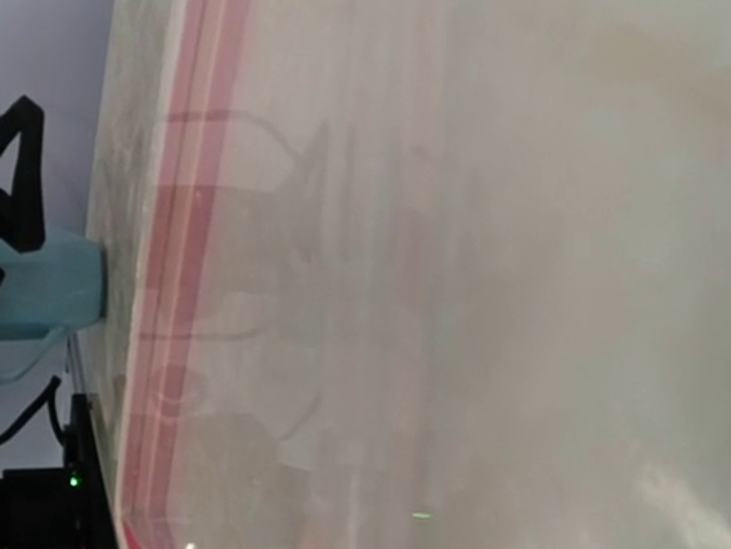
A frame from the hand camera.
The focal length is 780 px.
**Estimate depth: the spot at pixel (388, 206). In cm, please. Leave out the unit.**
16.7

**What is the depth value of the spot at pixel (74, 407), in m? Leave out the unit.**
0.588

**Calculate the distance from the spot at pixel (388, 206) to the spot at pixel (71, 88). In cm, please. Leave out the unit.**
50.5

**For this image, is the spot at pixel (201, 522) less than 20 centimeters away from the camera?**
no

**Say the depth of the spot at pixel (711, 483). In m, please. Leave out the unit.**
0.091

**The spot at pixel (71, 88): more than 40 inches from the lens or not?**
no

